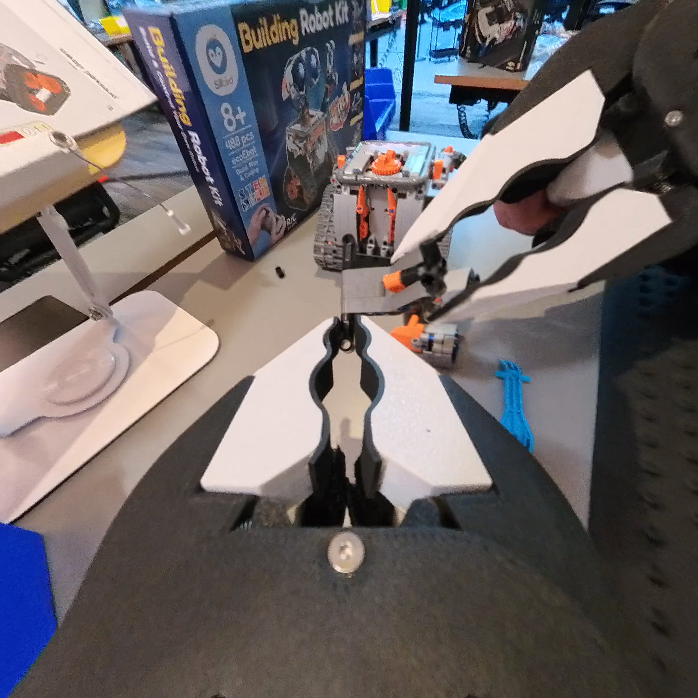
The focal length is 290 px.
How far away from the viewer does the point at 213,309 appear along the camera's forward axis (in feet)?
1.136

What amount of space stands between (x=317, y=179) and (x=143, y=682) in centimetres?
50.4

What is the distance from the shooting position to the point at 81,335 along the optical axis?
0.325 metres

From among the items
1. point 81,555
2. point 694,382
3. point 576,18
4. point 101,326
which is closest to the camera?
point 81,555

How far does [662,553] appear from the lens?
0.169 metres

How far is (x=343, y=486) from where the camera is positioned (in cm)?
22.0

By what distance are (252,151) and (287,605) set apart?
0.394 m

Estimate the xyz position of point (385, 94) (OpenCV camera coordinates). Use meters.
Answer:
(0.078, -0.551, 0.633)

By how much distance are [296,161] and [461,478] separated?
439mm

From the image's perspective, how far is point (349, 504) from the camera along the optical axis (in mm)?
214

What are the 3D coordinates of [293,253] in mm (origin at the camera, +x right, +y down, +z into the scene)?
(-76, -132, 405)

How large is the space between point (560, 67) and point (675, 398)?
0.815 feet

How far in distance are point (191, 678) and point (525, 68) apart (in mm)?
1937

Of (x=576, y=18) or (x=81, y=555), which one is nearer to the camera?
(x=81, y=555)

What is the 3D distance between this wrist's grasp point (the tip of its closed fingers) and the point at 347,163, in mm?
227

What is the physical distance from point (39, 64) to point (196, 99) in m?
0.103

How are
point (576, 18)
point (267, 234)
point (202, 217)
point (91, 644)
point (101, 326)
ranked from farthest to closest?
point (576, 18) → point (202, 217) → point (267, 234) → point (101, 326) → point (91, 644)

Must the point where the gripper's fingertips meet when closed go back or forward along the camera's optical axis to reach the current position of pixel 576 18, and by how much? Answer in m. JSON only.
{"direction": "forward", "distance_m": 1.618}

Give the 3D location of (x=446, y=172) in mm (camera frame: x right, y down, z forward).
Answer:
(99, -180, 298)

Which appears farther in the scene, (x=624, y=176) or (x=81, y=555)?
(x=81, y=555)

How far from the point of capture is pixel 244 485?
6.3 cm

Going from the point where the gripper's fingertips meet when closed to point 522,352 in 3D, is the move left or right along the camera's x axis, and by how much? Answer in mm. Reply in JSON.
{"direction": "right", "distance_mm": 167}

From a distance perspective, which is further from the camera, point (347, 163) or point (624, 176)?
point (347, 163)

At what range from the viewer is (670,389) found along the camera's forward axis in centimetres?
22.9

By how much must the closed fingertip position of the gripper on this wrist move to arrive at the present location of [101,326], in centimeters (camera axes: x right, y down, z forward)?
(-27.8, -1.0, 17.7)

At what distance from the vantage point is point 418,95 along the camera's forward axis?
11.238 ft

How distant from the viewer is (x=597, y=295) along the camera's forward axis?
0.322 meters
